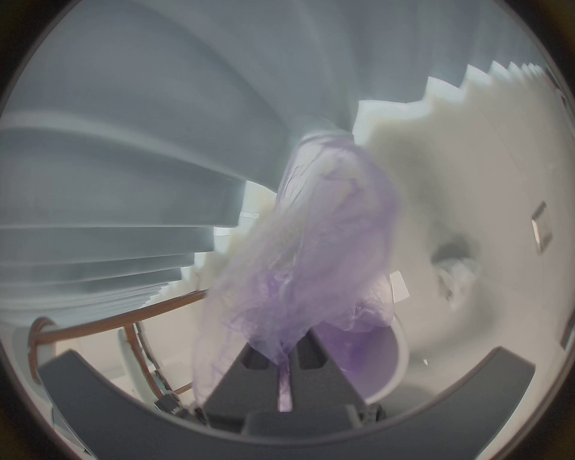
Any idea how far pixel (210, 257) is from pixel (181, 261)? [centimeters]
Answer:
roughly 12.6 centimeters
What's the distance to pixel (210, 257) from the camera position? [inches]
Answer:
roughly 25.2 inches
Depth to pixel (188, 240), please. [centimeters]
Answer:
roughly 45.7 centimeters
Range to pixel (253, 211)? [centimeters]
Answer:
roughly 50.3 centimeters
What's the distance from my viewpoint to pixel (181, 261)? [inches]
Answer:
roughly 23.1 inches
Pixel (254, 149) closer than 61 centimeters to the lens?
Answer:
yes
